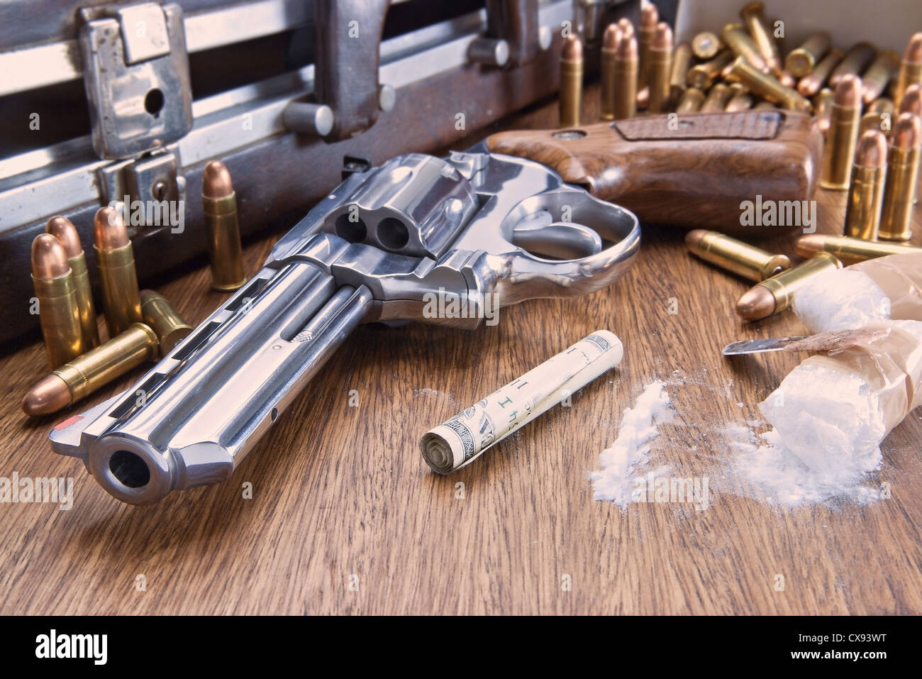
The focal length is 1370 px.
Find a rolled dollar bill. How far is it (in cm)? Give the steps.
Position in the image: (518, 402)
Endpoints: (426, 461), (620, 340)
Size in the image = sqrt((620 - 426)**2 + (461 - 340)**2) = 229 px
Physical size ~ 6.0 cm
Distance from the camera = focal length * physical size / size in the image = 1370 * 6.0 / 229 = 35.9 cm
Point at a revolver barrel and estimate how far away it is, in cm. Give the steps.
Position in the image: (223, 386)
Endpoints: (107, 488), (362, 286)
Size in the image = sqrt((362 - 107)**2 + (488 - 286)**2) = 325 px
Physical size ~ 7.8 cm
Distance from the camera = focal length * physical size / size in the image = 1370 * 7.8 / 325 = 32.9 cm
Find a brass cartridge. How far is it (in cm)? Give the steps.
Position in the image: (91, 371)
Endpoints: (23, 411), (154, 334)
Size in the image = sqrt((154 - 23)**2 + (411 - 334)**2) = 152 px
Physical size ~ 4.2 cm
Distance from the camera = focal length * physical size / size in the image = 1370 * 4.2 / 152 = 37.9 cm
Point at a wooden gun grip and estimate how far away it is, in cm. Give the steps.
Position in the image: (683, 163)
Endpoints: (489, 150), (816, 169)
Size in the image = sqrt((816 - 489)**2 + (169 - 150)**2) = 328 px
Physical size ~ 10.8 cm
Distance from the camera = focal length * physical size / size in the image = 1370 * 10.8 / 328 = 45.1 cm
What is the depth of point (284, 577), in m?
0.318
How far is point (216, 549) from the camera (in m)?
0.324
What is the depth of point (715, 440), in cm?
35.8
